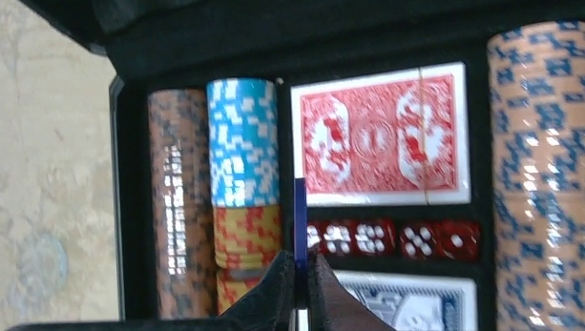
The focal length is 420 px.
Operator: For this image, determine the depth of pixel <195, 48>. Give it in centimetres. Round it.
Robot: 23
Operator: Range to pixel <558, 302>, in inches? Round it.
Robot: 6
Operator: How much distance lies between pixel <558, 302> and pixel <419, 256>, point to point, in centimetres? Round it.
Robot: 6
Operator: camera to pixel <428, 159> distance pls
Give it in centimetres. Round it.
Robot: 20
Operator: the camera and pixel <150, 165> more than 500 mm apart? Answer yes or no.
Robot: No.
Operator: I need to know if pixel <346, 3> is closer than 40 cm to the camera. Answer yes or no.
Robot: Yes.
